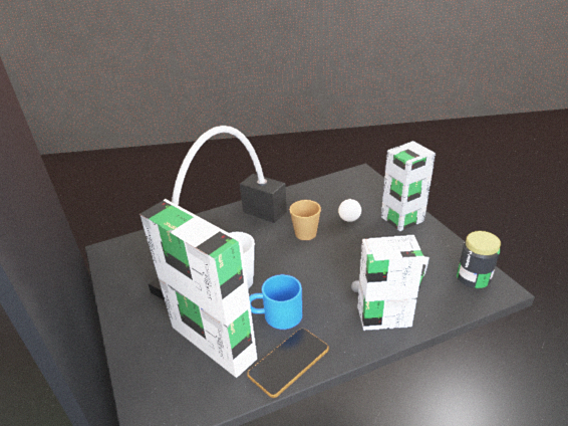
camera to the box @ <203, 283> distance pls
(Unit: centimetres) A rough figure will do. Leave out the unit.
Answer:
78
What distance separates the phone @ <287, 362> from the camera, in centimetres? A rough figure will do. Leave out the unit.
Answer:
90
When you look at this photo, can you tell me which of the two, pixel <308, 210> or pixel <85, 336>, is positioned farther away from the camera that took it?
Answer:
pixel <308, 210>
